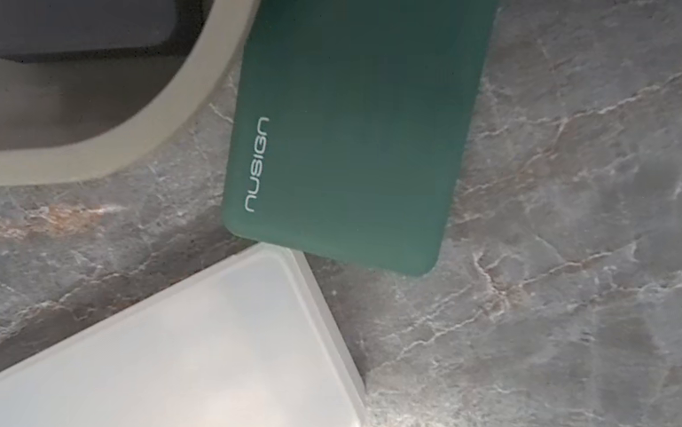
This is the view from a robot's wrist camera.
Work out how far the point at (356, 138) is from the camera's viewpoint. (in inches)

7.0 in.

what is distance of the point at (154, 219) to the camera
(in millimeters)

211 mm.

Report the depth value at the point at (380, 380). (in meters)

0.213 m.

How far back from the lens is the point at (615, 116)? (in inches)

7.7 in.

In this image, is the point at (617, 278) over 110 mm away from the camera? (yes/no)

Yes.

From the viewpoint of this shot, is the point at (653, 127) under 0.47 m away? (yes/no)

Yes.

